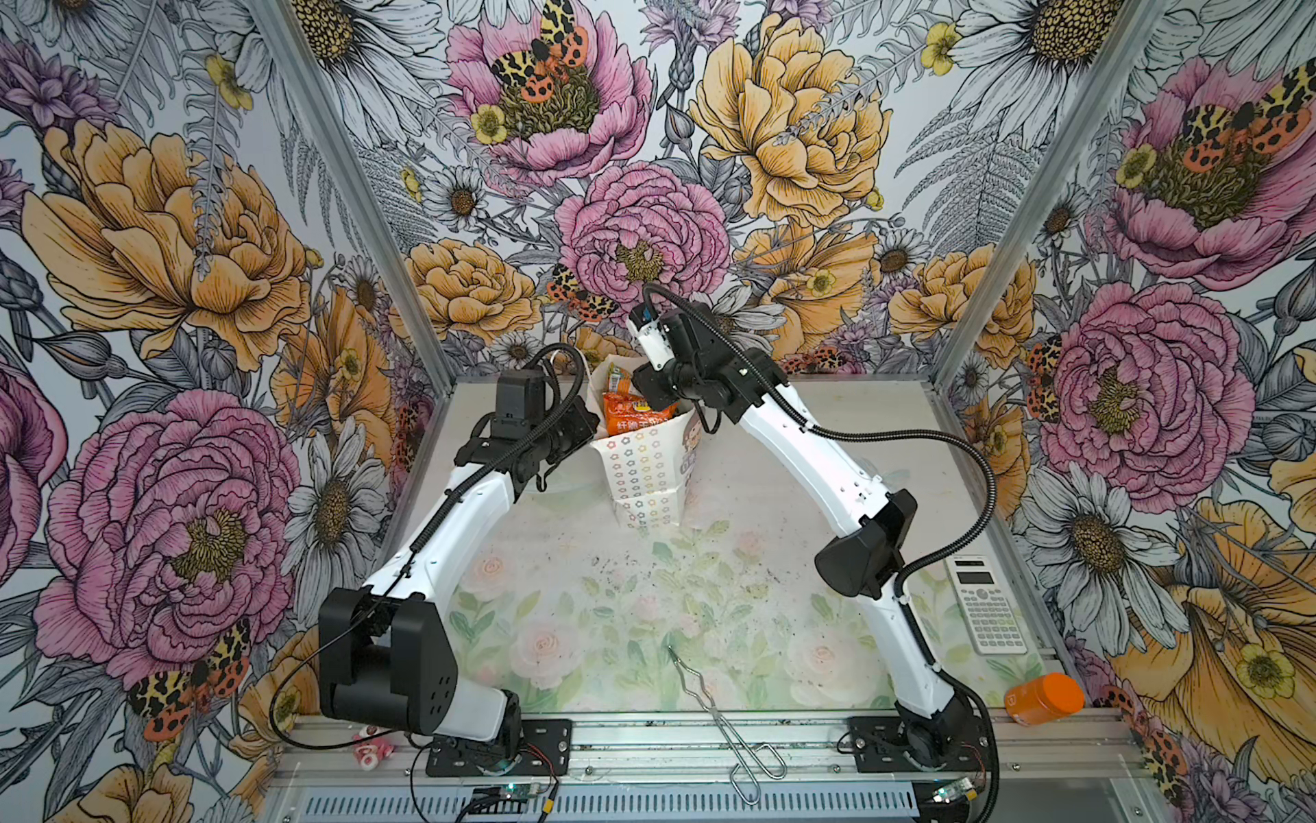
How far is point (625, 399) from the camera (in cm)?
85.6
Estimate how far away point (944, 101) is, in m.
0.831
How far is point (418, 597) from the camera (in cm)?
44.3
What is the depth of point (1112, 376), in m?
0.798
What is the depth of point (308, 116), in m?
0.802
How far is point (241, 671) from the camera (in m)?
0.686
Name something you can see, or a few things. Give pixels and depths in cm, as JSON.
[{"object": "metal wire tongs", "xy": [744, 771], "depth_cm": 74.2}, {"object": "pink white small toy", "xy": [368, 752], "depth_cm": 72.4}, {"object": "orange plastic bottle", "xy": [1053, 695], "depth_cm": 70.8}, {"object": "white calculator", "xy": [996, 631], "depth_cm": 85.0}, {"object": "aluminium front rail", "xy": [1098, 747], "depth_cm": 76.9}]
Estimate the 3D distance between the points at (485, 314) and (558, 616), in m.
0.659
